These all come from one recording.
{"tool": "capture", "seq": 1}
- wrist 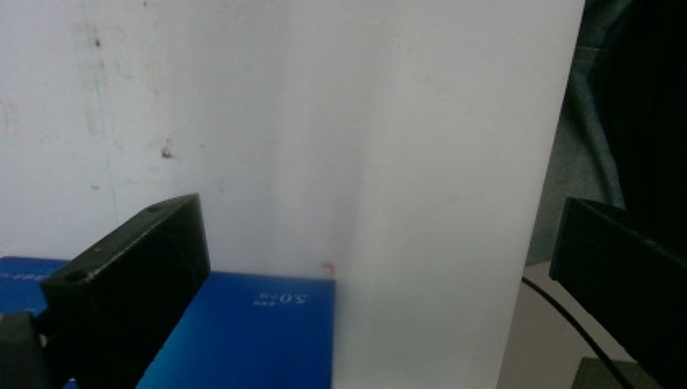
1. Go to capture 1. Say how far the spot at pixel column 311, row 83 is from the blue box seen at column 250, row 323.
15.2 centimeters
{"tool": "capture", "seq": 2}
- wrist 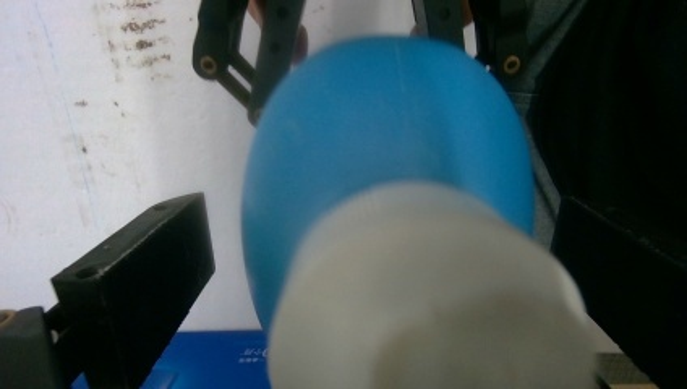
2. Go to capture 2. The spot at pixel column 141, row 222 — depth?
7.7 centimeters
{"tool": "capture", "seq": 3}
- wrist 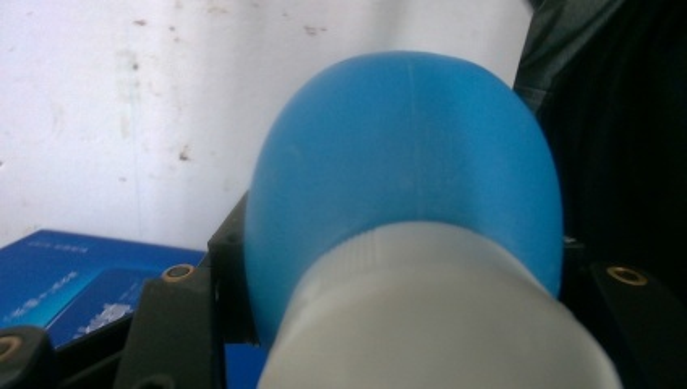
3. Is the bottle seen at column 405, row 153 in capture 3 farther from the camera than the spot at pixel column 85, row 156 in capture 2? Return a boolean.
false
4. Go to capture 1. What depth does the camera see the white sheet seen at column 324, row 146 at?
23.5 centimeters
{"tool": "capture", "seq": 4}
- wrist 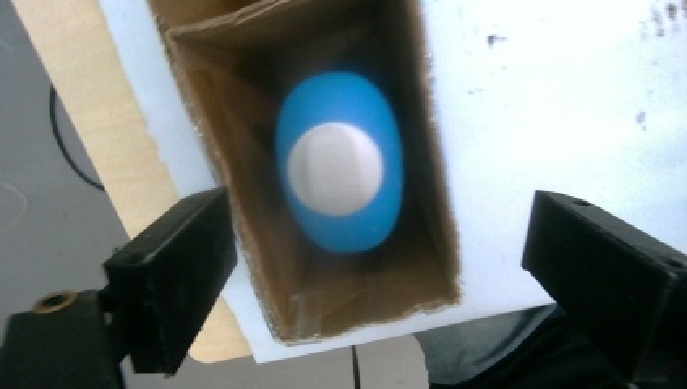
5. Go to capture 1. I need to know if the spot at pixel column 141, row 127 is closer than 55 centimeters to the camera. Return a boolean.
true
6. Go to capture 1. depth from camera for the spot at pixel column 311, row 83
22.3 centimeters
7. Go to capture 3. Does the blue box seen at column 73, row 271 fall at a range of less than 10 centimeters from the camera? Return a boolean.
false
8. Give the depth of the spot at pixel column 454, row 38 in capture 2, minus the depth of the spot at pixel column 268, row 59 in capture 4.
-17.3 centimeters
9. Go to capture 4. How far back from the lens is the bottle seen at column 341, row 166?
12.1 centimeters
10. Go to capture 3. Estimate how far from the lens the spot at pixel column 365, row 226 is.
7.7 centimeters
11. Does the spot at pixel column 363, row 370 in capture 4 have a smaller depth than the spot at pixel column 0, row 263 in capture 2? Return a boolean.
false
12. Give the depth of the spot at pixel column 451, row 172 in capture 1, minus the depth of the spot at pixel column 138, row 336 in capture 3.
17.3 centimeters
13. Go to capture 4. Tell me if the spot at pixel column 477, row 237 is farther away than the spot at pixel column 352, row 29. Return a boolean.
true
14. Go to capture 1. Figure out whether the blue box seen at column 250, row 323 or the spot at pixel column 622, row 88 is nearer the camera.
the blue box seen at column 250, row 323
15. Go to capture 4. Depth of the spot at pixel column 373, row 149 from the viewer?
12.1 centimeters
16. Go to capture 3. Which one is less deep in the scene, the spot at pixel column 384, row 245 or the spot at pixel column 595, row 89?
the spot at pixel column 384, row 245
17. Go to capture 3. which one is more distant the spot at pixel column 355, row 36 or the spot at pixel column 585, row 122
the spot at pixel column 585, row 122
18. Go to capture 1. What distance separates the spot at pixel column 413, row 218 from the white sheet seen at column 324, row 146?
8.0 centimeters
